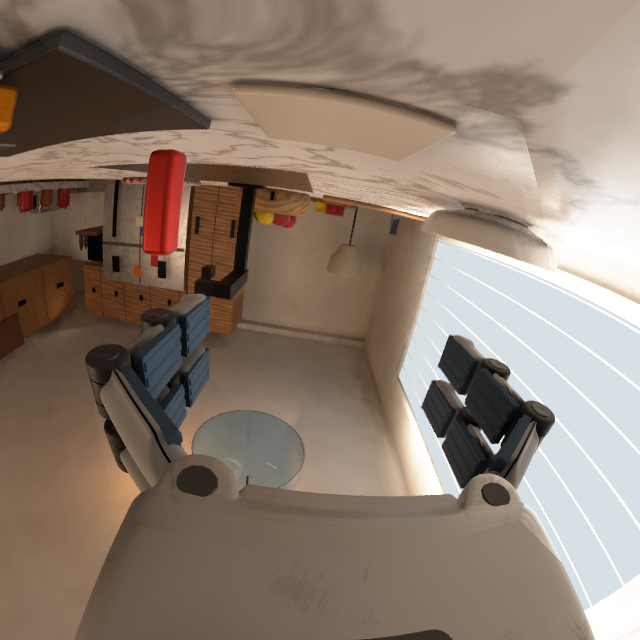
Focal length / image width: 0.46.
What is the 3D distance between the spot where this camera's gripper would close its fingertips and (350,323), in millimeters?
4053

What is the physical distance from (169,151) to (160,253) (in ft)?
0.159

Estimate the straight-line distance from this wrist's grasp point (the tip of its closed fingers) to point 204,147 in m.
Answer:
0.372

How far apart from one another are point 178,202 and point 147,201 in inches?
0.61

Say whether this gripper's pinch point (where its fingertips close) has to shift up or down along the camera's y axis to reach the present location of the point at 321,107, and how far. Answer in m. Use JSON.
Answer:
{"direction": "up", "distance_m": 0.141}

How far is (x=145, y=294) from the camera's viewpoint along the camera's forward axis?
323.8 cm

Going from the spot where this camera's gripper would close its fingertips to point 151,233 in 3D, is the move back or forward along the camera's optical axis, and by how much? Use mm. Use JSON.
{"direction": "back", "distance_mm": 28}

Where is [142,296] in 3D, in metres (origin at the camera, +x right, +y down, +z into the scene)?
(-2.224, -0.294, 3.230)

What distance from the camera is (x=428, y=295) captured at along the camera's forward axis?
87.14 inches

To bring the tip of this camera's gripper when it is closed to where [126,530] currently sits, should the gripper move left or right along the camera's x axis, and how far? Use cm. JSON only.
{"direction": "left", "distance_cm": 3.3}

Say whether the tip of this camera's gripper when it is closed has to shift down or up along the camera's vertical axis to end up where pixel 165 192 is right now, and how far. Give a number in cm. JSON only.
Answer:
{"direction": "up", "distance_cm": 7.7}

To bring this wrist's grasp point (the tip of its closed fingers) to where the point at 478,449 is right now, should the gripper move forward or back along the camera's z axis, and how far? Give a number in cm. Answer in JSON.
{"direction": "back", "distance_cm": 4.5}

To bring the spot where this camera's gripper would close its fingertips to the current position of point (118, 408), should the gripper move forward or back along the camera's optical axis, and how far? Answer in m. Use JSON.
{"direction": "back", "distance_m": 0.086}

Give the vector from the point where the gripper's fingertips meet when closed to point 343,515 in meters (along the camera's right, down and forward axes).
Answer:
(0.001, 0.015, -0.104)

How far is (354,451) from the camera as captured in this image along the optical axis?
227.0 cm

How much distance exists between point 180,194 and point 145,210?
0.019 meters

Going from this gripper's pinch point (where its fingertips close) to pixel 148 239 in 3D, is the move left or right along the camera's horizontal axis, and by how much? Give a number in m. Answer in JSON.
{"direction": "left", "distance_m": 0.085}

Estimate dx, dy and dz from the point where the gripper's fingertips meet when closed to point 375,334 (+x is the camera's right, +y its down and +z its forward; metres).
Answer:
(0.707, 0.166, 3.579)

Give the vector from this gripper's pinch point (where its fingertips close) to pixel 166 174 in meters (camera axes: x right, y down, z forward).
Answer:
(-0.073, -0.085, -0.038)

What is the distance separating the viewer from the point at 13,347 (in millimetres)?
2108
